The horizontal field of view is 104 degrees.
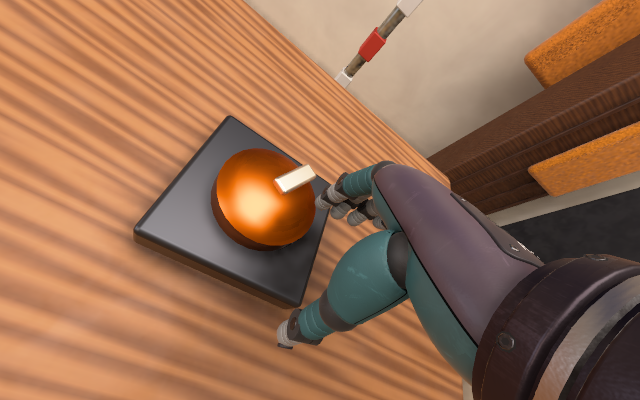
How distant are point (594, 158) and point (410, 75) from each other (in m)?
1.104

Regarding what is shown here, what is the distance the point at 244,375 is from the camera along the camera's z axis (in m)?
0.196

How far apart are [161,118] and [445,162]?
5.285 feet

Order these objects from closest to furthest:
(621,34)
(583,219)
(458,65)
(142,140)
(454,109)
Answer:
(142,140) → (583,219) → (621,34) → (458,65) → (454,109)

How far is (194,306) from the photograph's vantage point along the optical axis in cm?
19.5

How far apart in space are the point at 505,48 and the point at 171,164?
1978mm

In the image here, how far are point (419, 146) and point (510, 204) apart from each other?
85.7 cm

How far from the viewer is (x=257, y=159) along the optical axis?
211mm

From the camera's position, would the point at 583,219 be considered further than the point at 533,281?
Yes

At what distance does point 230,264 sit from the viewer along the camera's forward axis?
0.634ft

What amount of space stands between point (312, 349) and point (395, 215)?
189 millimetres

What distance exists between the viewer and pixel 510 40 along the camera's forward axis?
146.5 centimetres

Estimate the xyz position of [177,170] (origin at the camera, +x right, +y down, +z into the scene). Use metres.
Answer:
(-0.129, -0.027, 0.228)

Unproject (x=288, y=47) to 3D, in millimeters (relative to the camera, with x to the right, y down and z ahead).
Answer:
(-50, -241, 397)

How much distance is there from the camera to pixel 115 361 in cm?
16.0

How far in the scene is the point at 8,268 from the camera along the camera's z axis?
15.0 cm

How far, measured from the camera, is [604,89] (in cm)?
100.3

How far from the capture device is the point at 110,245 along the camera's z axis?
18.1 centimetres

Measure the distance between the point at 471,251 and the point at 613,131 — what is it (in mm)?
1618

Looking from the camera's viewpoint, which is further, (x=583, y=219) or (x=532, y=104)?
(x=532, y=104)

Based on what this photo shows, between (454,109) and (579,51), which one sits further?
(454,109)

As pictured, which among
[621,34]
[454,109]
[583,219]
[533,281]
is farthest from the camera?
[454,109]

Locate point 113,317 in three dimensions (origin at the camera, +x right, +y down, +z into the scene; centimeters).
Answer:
(-13.7, 7.8, 16.8)
